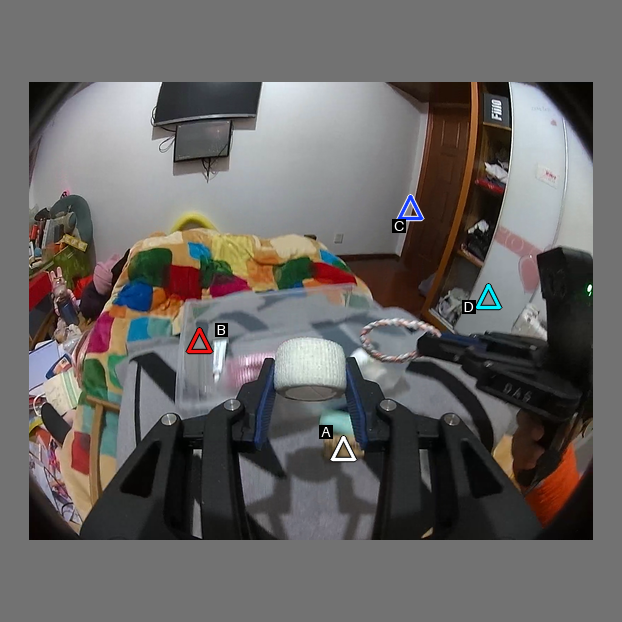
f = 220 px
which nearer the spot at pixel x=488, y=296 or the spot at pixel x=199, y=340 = the spot at pixel x=199, y=340
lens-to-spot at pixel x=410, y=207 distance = 207.1cm
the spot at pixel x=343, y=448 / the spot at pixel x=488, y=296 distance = 133.3cm
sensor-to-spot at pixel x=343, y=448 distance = 17.8cm
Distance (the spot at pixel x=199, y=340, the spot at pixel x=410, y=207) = 250.8cm
